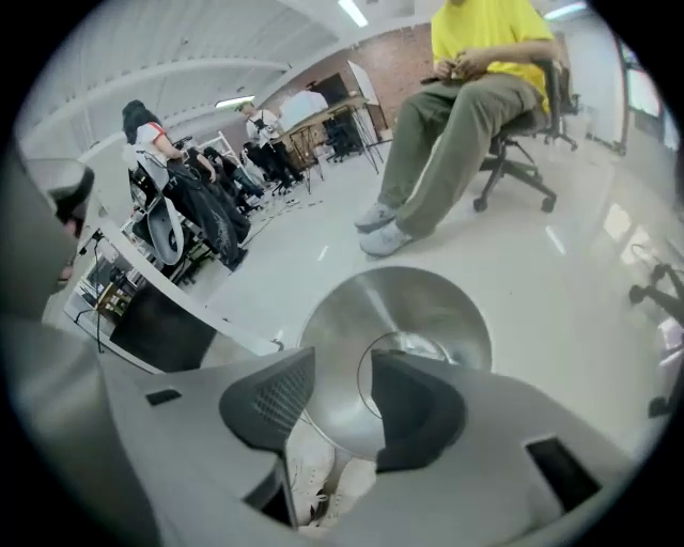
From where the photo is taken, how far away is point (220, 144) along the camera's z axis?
2726mm

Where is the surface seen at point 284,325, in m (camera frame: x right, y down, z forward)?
(-0.229, 0.234, 0.619)

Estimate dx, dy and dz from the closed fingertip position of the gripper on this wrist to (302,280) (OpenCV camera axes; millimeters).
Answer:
(-177, 7, 664)

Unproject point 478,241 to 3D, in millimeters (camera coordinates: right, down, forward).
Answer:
(524, -100, 501)

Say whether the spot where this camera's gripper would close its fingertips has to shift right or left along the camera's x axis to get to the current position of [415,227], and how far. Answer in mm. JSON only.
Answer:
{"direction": "right", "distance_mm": 264}

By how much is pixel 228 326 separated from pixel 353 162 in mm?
2708

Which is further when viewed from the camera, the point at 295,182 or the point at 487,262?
the point at 295,182

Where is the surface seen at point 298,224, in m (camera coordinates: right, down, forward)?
(-0.353, -0.364, 1.305)

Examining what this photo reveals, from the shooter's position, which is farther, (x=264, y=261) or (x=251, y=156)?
(x=251, y=156)

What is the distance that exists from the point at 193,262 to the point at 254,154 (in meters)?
2.139

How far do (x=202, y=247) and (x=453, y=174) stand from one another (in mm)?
2985

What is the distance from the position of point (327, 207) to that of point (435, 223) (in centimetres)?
99.5

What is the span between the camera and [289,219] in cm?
152.0

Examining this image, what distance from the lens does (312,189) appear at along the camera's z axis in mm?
2005

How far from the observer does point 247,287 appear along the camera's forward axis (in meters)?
0.952

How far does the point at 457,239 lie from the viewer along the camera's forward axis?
550 millimetres

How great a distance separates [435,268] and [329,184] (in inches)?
69.95

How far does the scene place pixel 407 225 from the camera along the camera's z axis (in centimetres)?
52.7

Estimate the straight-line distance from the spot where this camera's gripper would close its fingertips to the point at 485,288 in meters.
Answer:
0.525

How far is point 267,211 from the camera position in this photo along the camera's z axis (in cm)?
225.0

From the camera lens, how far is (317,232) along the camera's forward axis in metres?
1.059

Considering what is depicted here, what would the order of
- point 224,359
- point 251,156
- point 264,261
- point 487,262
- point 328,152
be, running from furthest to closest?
1. point 328,152
2. point 251,156
3. point 264,261
4. point 224,359
5. point 487,262

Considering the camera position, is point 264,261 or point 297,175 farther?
point 297,175

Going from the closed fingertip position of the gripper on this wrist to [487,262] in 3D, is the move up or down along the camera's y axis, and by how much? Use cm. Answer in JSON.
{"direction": "up", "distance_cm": 7.3}

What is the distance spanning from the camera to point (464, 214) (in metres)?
0.623

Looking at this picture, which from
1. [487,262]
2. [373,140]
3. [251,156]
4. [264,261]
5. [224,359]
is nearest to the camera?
[487,262]

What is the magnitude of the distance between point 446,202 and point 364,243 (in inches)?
13.39
